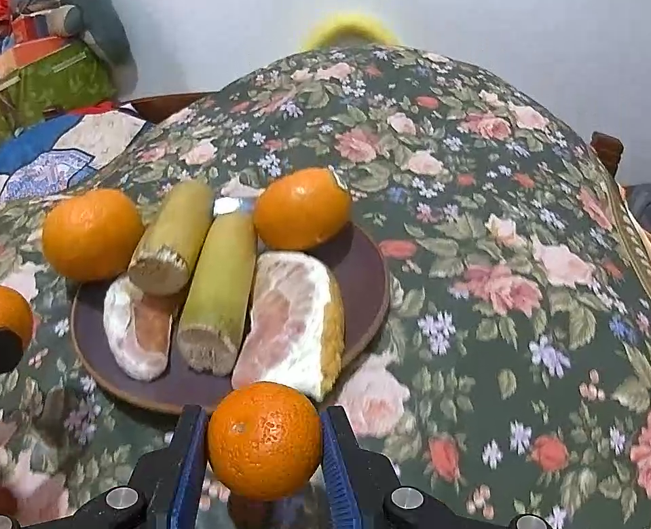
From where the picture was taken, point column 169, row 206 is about 25.2 cm away.
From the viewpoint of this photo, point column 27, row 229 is 30.5 cm away.
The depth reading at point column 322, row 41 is 128.5 cm.
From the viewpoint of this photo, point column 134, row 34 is 138.9 cm away.
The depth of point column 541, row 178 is 38.3 cm.
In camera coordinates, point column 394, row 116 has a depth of 44.9 cm.
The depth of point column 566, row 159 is 42.7 cm.
